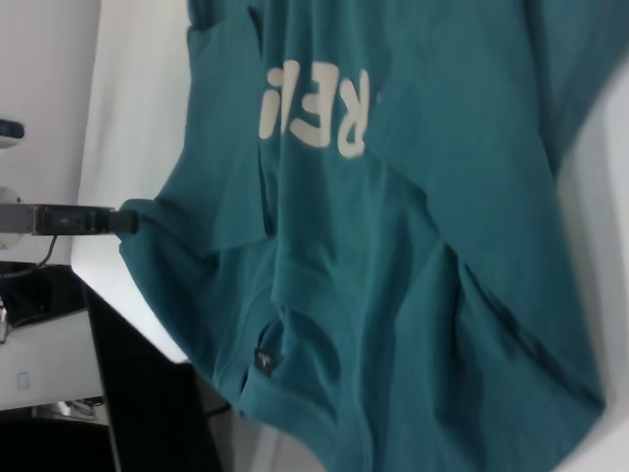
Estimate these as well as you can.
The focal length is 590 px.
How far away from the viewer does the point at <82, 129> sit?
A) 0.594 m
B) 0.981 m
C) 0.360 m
B
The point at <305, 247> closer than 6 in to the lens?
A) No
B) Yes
A
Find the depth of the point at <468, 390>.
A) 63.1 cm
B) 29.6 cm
B
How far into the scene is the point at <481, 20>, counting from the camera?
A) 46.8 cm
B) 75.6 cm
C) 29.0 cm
C
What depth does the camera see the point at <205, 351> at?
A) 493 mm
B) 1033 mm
A
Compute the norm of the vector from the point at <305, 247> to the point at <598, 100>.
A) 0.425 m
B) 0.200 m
B
